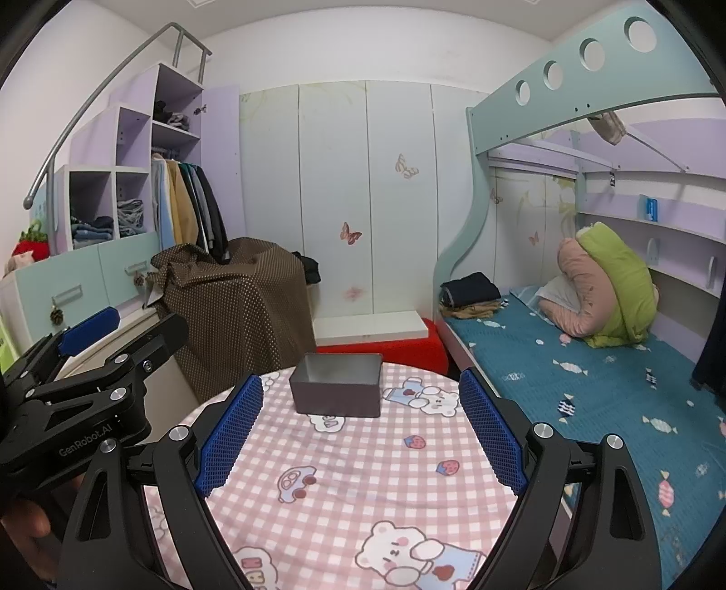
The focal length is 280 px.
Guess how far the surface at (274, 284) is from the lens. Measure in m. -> 1.029 metres
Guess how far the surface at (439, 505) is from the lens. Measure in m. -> 0.257 metres
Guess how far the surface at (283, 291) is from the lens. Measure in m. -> 1.100 metres
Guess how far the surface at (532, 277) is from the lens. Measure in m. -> 1.698 metres
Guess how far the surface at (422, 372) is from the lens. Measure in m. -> 0.541 metres
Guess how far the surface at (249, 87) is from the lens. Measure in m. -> 1.303 metres
